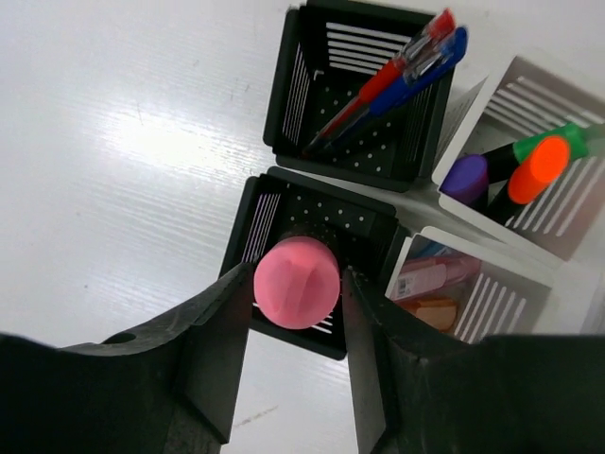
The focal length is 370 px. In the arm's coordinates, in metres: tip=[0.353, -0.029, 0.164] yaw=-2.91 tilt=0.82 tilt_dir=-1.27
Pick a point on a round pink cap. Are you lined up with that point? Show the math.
Round pink cap: at (297, 276)
Spot straight below the gripper: (301, 264)
Offset right in the image ≈ -0.001 m
Offset up in the image ≈ -0.006 m
Image right, in the arm's axes = (cos(yaw), sin(yaw)) = (cos(-2.91), sin(-2.91)) = (-0.973, -0.230)
Image up, in the arm's axes = (-sin(yaw), cos(yaw)) = (0.230, -0.973)
Move = offset right × image right + offset up × image up = -0.001 × (-0.973, -0.230) + (-0.006) × (0.230, -0.973) = (0.000, 0.006) m
Target = tip + move = (0.353, -0.029) + (0.000, 0.006) = (0.353, -0.023) m
Length of the move = √(0.000² + 0.006²) = 0.006 m
Lined up (within 0.02 m)? 0.006 < 0.02, so yes
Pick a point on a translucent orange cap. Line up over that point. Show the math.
Translucent orange cap: at (546, 161)
Spot straight below the gripper: (301, 264)
Offset right in the image ≈ 0.120 m
Offset up in the image ≈ 0.049 m
Image right, in the arm's axes = (cos(yaw), sin(yaw)) = (cos(-2.91), sin(-2.91)) = (-0.973, -0.230)
Image up, in the arm's axes = (-sin(yaw), cos(yaw)) = (0.230, -0.973)
Move = offset right × image right + offset up × image up = 0.120 × (-0.973, -0.230) + 0.049 × (0.230, -0.973) = (-0.105, -0.075) m
Target = tip + move = (0.353, -0.029) + (-0.105, -0.075) = (0.248, -0.104) m
Length of the move = √((-0.105)² + (-0.075)²) = 0.129 m
Lined up before the move (within 0.02 m)? 0.129 ≥ 0.02, so no
